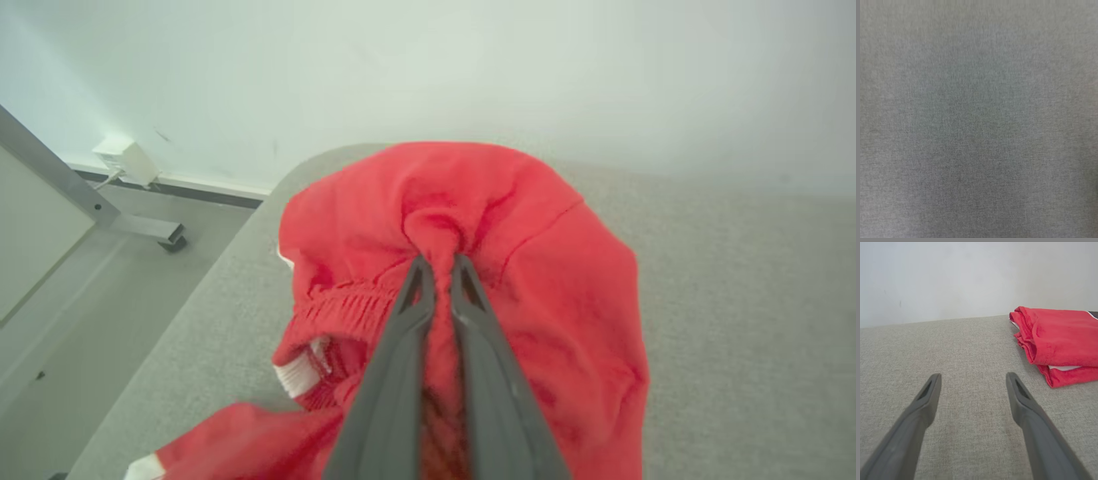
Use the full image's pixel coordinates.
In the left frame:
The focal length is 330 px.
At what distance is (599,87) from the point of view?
35.0 centimetres

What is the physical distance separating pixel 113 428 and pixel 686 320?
31.1 centimetres

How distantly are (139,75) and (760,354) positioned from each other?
29.36 inches

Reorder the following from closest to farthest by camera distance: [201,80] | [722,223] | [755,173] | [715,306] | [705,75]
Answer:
1. [715,306]
2. [722,223]
3. [705,75]
4. [755,173]
5. [201,80]

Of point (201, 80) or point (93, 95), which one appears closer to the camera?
point (201, 80)

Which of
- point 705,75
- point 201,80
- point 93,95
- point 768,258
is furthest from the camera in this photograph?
point 93,95

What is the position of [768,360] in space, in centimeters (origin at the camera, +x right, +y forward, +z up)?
(17.2, 15.5, -5.5)

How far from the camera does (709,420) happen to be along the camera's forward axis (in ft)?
0.458

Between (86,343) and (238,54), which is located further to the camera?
(86,343)

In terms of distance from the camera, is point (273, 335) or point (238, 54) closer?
point (273, 335)

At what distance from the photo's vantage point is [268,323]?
19.1 centimetres

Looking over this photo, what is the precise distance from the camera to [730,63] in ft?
0.999

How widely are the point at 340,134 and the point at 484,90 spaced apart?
21.1cm

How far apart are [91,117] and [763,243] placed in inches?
37.38

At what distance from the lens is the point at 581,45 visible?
0.324 meters

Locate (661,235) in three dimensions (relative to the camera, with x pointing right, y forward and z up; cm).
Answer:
(15.5, 21.3, 1.2)

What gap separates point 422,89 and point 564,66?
16.2cm

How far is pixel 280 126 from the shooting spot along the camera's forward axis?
47.9 cm

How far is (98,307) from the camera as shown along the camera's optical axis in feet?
1.981

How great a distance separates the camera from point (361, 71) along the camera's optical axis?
392 mm

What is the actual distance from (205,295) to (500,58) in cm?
35.9

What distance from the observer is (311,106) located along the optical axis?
0.442 m

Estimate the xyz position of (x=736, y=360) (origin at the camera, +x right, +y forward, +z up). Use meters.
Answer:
(0.155, 0.156, -0.054)
